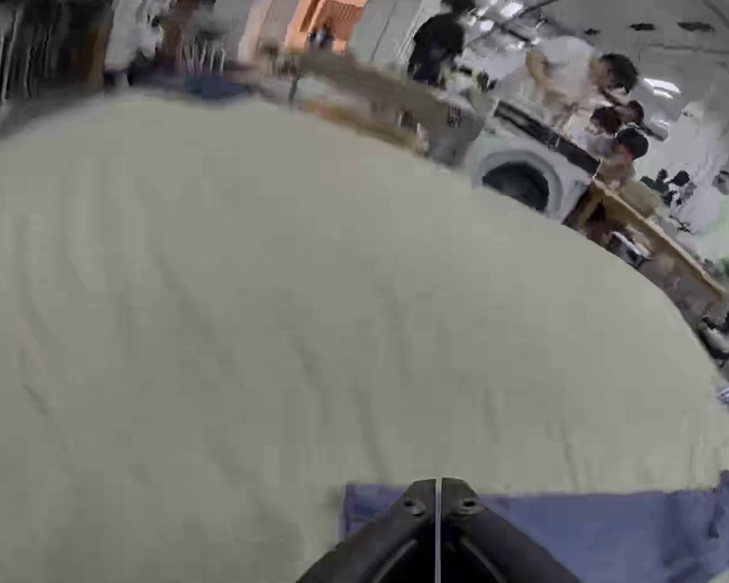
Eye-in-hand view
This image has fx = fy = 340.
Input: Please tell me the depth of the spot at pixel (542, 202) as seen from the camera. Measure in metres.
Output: 1.439 m or so.
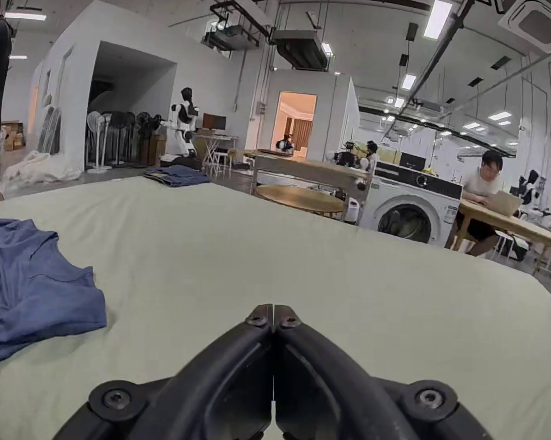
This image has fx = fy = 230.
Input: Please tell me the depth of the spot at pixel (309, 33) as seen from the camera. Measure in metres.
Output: 3.849 m or so.
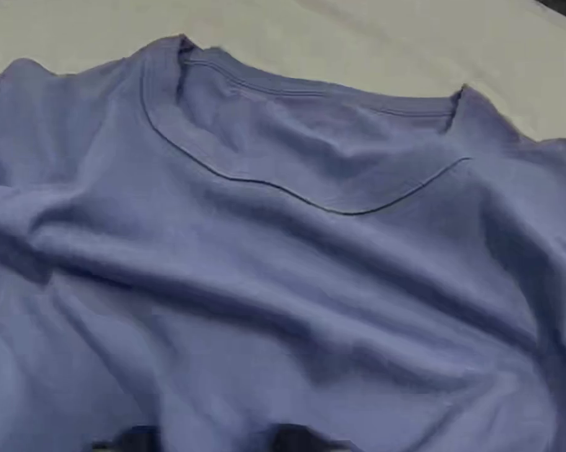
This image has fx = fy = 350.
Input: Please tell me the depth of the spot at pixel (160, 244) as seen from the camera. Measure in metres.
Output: 0.105 m or so.
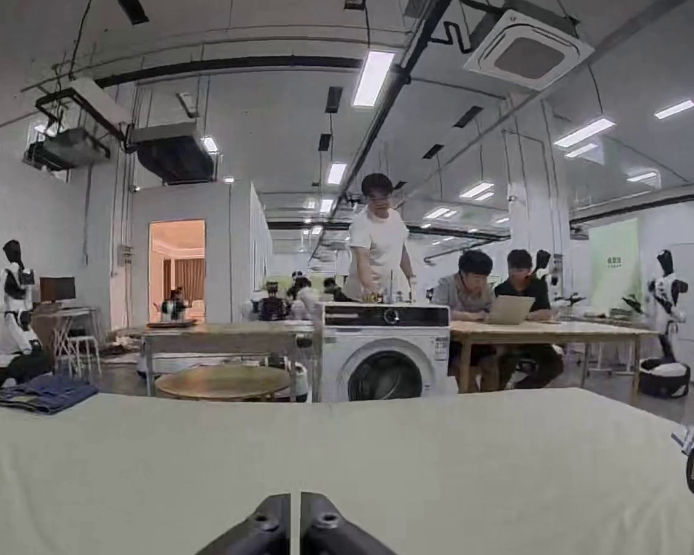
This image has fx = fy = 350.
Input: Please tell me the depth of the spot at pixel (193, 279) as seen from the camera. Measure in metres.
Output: 6.207 m or so.
